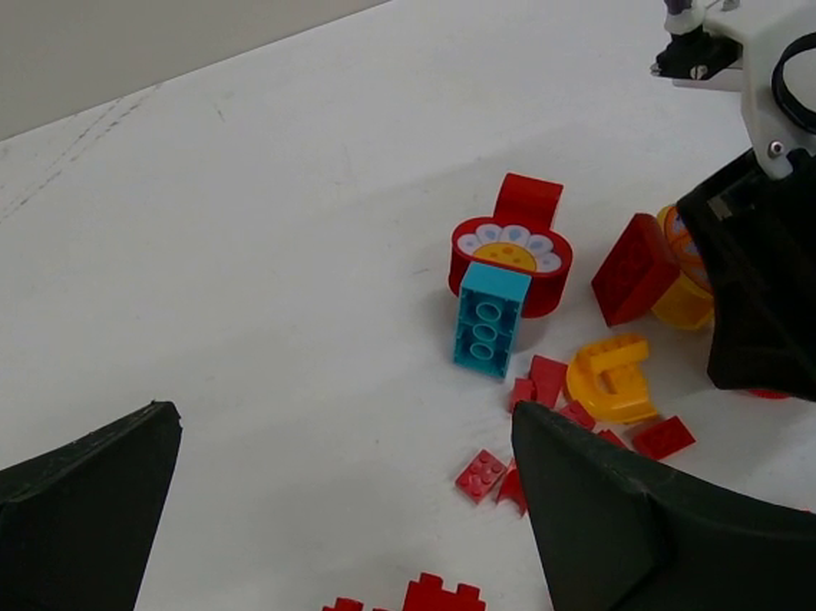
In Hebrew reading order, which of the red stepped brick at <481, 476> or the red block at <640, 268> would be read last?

The red stepped brick.

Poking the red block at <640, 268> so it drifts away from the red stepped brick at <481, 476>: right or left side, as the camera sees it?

Left.

